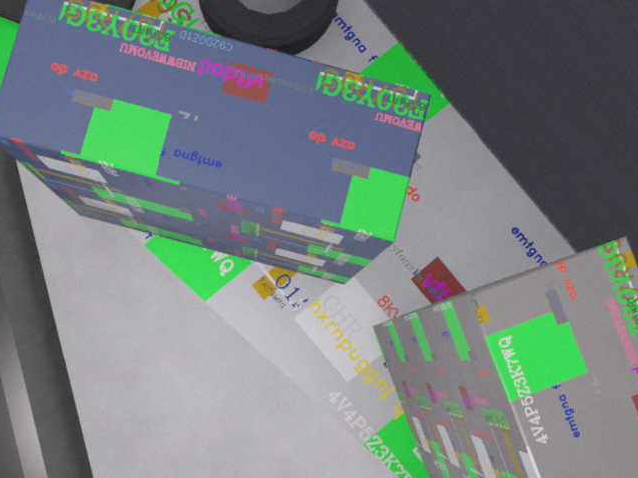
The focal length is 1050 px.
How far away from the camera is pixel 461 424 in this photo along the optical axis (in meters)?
0.44

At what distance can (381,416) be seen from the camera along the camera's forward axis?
2.007 feet

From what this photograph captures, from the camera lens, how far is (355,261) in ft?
1.62

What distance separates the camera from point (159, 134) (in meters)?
0.40

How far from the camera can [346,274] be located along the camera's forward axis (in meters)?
0.56

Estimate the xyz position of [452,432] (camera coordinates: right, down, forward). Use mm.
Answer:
(60, 87, 470)

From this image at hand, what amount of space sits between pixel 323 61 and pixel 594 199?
0.44 m

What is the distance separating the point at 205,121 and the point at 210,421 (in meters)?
0.25

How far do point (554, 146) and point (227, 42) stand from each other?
62.7 centimetres

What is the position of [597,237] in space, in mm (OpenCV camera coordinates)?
(280, -1, 1046)

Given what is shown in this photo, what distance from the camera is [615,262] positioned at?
346 millimetres

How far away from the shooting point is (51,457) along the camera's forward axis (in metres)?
0.50

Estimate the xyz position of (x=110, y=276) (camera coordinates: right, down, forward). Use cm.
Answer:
(-12.1, 2.2, 61.1)

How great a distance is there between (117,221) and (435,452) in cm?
21.7

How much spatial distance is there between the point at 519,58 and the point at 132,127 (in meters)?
0.58

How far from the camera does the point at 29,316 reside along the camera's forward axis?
0.54 metres

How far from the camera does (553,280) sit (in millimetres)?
344
